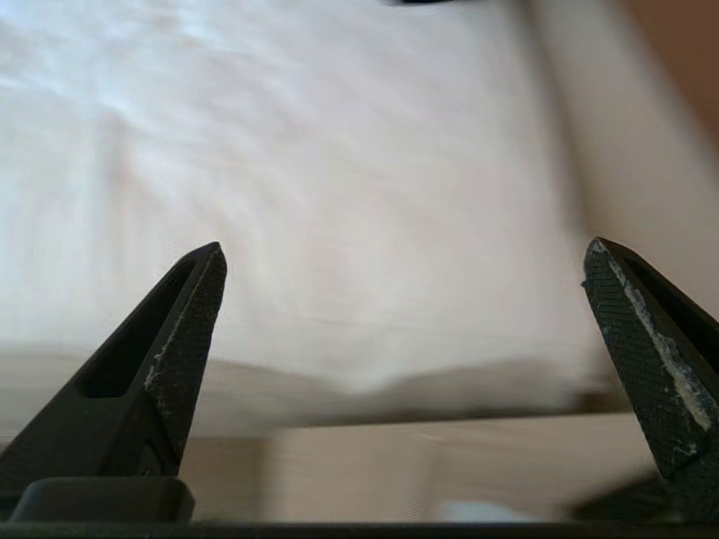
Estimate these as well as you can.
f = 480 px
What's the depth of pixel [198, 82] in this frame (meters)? Approximately 0.632 m.
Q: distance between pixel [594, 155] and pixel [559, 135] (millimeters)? About 68 mm, straight-line.
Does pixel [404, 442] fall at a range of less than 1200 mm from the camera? yes
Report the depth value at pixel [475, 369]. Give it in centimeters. I'd estimate 48.8 cm.
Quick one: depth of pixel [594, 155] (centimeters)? Pixel [594, 155] sits about 67.2 cm away.
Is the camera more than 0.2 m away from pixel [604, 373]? yes
